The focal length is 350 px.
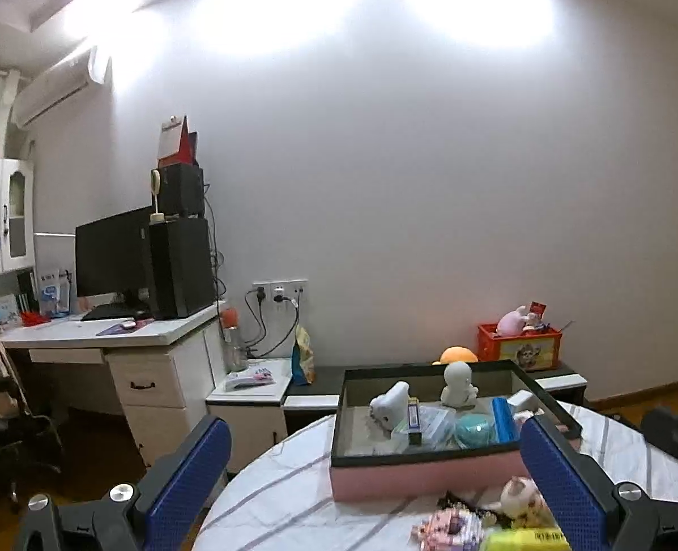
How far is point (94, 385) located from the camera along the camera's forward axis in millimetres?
1711

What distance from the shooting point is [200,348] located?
47.26 inches

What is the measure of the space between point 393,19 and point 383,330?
1488mm

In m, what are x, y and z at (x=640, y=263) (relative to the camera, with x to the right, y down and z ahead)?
(1.587, -0.122, 1.340)

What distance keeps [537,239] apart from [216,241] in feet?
4.73

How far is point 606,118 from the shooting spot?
1.28 m

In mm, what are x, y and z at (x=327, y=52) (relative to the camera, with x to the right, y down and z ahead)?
(-79, -1032, 1371)

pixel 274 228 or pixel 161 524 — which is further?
pixel 274 228

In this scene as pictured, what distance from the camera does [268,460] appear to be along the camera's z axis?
38.7cm

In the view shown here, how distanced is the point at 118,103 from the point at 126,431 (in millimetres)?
1860

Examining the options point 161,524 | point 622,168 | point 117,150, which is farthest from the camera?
point 117,150

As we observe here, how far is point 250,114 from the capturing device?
1429mm

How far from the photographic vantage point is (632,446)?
285 mm

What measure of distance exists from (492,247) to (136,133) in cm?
183.3

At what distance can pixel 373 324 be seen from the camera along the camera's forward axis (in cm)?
148.7

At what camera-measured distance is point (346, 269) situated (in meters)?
1.47

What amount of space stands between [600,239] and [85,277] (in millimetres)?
2537

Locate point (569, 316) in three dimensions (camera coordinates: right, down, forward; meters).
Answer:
(1.109, 0.174, 1.411)

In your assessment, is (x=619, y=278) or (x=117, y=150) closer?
(x=619, y=278)

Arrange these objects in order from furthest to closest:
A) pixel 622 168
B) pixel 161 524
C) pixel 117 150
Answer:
pixel 117 150 → pixel 622 168 → pixel 161 524

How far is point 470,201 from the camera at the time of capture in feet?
4.58

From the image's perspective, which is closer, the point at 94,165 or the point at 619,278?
the point at 619,278

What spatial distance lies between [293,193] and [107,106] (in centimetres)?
130.6
